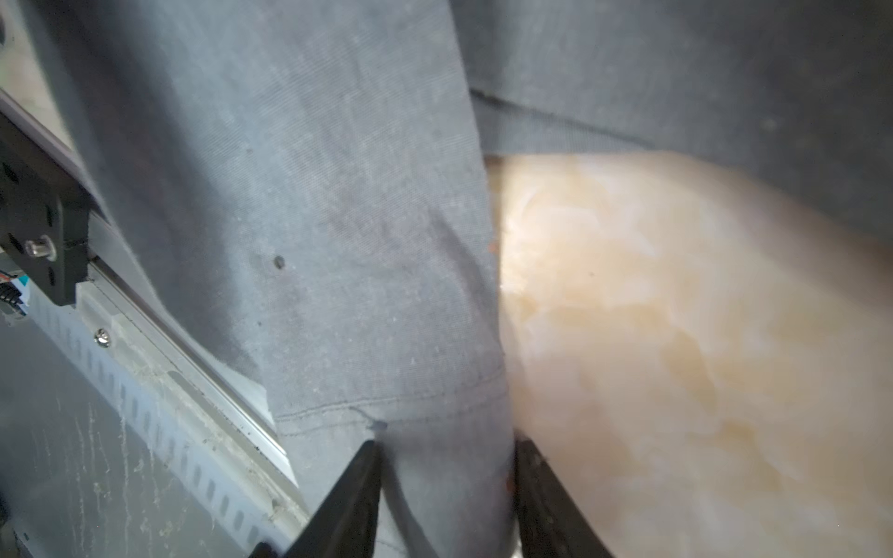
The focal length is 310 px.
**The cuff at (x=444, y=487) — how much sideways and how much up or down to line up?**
The alignment correction needed for the cuff at (x=444, y=487) in the gripper frame is 0.1 centimetres right and 0.2 centimetres down.

